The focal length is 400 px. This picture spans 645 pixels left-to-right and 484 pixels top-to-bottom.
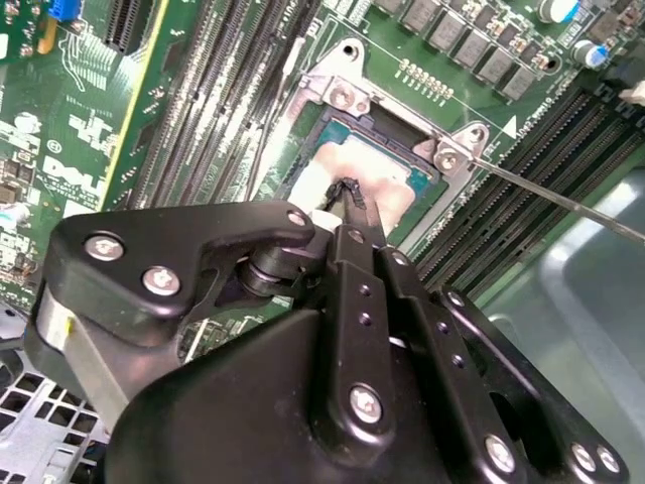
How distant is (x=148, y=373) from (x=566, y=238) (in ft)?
0.575

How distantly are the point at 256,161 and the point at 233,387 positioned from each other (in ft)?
0.361

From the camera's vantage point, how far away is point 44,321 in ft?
0.238

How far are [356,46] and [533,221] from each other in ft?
0.343

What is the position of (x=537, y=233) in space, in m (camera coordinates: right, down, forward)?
(0.093, -0.002, 0.171)

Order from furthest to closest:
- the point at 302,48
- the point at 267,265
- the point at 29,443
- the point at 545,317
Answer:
the point at 29,443 > the point at 545,317 > the point at 302,48 > the point at 267,265

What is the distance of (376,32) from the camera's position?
133 millimetres

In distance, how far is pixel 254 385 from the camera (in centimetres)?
6.3

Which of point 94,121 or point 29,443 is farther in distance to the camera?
point 29,443

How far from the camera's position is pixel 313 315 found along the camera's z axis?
0.281 feet

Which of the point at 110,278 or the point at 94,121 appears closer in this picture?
the point at 110,278

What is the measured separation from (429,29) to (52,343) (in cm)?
13.4

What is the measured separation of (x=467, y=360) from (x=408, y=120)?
89 millimetres

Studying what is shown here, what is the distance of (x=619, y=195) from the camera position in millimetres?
162

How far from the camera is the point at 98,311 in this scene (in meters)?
0.066

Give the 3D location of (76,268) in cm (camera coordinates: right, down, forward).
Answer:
(-3.9, 0.5, 6.4)

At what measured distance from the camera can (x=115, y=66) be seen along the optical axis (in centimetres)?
14.0

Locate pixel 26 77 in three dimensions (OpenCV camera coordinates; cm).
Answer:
(-10.6, -5.8, 14.3)

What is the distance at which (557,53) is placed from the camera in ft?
0.443

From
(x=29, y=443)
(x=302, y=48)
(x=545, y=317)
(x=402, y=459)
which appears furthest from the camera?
(x=29, y=443)

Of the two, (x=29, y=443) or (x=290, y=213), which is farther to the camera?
(x=29, y=443)

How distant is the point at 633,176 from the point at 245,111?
0.155 m

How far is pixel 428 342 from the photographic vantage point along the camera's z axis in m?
0.086
